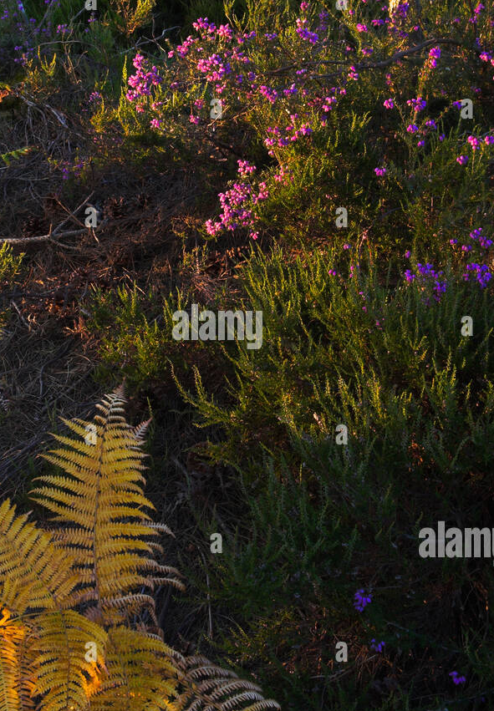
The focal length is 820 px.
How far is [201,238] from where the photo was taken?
12.0 feet

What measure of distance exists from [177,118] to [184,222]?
0.54 meters

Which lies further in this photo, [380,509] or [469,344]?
[469,344]

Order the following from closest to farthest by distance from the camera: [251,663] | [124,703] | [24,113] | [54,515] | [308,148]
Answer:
[124,703]
[251,663]
[54,515]
[308,148]
[24,113]

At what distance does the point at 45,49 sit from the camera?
495 centimetres

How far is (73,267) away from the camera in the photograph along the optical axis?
12.1ft

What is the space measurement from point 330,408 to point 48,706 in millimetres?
1221

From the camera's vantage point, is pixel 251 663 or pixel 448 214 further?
pixel 448 214

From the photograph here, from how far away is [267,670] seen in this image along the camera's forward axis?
7.56 ft

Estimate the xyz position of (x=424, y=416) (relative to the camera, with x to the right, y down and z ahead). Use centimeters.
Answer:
(55, 19, 259)

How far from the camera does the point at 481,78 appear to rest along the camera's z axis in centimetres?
356

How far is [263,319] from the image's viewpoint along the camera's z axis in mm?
2879

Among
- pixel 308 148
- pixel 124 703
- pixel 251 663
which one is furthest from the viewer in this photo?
pixel 308 148

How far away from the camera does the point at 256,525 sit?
2451 millimetres

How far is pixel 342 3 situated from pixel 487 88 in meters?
1.06

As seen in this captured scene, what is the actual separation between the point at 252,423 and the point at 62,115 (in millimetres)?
2354

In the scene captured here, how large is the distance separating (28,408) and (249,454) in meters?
1.05

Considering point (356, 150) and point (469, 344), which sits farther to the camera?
point (356, 150)

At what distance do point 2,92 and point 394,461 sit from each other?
10.4 feet

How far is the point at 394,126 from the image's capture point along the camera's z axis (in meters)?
3.55

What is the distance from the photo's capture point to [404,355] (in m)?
2.59

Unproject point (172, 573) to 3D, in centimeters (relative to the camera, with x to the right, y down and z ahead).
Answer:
(-24, 71, 265)

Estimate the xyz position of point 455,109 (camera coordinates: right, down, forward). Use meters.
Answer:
(0.90, -1.07, 3.60)
